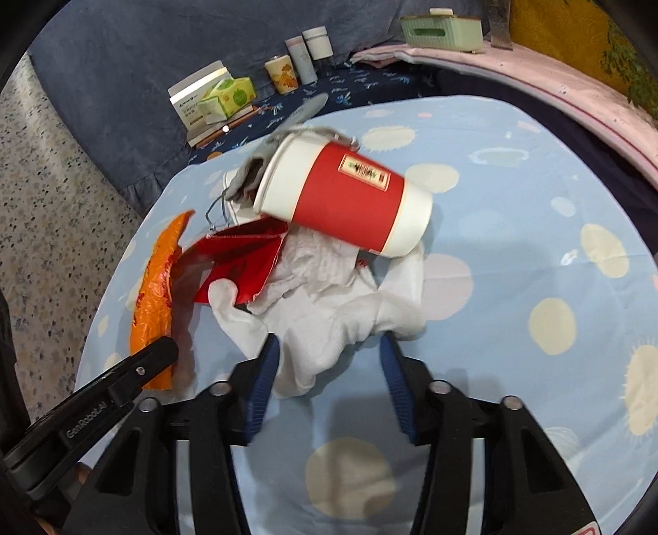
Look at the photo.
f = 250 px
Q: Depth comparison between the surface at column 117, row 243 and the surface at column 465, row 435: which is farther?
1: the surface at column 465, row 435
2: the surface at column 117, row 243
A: 2
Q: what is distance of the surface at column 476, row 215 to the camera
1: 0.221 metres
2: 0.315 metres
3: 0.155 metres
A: 3
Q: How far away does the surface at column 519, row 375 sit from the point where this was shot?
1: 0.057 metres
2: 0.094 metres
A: 2
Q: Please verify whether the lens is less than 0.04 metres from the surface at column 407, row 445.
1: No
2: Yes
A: 1
